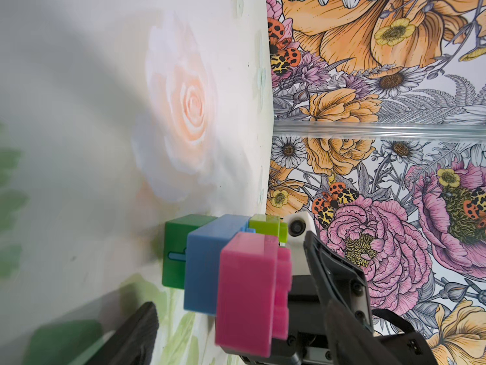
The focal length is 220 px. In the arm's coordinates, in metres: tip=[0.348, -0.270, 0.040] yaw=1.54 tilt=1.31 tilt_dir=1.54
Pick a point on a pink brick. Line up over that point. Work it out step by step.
Pink brick: pixel (248, 292)
Where the gripper would land: (169, 295)
Gap right in the picture: about -0.011 m (as if seen from straight overhead; perspective puts the point's pixel right of the landing spot)
Gap up in the picture: about 0.027 m
Picture right, in the arm's axes = (cos(yaw), sin(yaw)) = (cos(1.54), sin(1.54)) = (0.031, 1.000)
Picture up, in the arm's axes = (-sin(yaw), cos(yaw)) = (-1.000, 0.031)
Move = gap right * picture right + gap up * picture up = -0.011 * (0.031, 1.000) + 0.027 * (-1.000, 0.031) = (-0.027, -0.010) m
Goal = tip + move = (0.348, -0.270) + (-0.027, -0.010) = (0.321, -0.280) m
Distance to move = sqrt((-0.027)^2 + (-0.010)^2) = 0.029 m
Lined up before the move (within 0.02 m)? 0.029 >= 0.02, so no
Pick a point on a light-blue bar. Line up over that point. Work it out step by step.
Light-blue bar: pixel (205, 268)
Where the gripper would land: (169, 295)
Gap right in the picture: about -0.002 m
Gap up in the picture: about 0.024 m
Picture right, in the arm's axes = (cos(yaw), sin(yaw)) = (cos(1.54), sin(1.54)) = (0.031, 1.000)
Picture up, in the arm's axes = (-sin(yaw), cos(yaw)) = (-1.000, 0.031)
Move = gap right * picture right + gap up * picture up = -0.002 * (0.031, 1.000) + 0.024 * (-1.000, 0.031) = (-0.024, -0.001) m
Goal = tip + move = (0.348, -0.270) + (-0.024, -0.001) = (0.324, -0.271) m
Distance to move = sqrt((-0.024)^2 + (-0.001)^2) = 0.024 m
Lined up before the move (within 0.02 m)? 0.024 >= 0.02, so no
